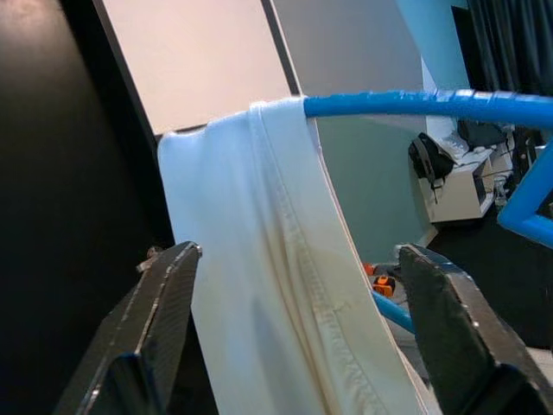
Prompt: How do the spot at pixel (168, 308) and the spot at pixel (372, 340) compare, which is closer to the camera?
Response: Of the spot at pixel (168, 308) and the spot at pixel (372, 340), the shallower in depth is the spot at pixel (168, 308).

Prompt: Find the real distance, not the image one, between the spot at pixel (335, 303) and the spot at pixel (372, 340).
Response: The actual distance between the spot at pixel (335, 303) and the spot at pixel (372, 340) is close to 1.8 cm.

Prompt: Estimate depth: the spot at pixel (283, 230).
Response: Seen from the camera, the spot at pixel (283, 230) lies at a depth of 12.8 cm.

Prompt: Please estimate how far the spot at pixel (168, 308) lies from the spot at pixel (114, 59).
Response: A straight line from the spot at pixel (168, 308) to the spot at pixel (114, 59) would be 109.1 cm long.

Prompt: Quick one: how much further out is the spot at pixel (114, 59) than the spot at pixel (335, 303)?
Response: In this image, the spot at pixel (114, 59) is behind the spot at pixel (335, 303) by roughly 85.4 cm.

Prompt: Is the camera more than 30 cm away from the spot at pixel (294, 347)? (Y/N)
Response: N

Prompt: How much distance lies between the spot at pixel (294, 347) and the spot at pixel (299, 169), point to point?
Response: The actual distance between the spot at pixel (294, 347) and the spot at pixel (299, 169) is close to 6.8 cm.

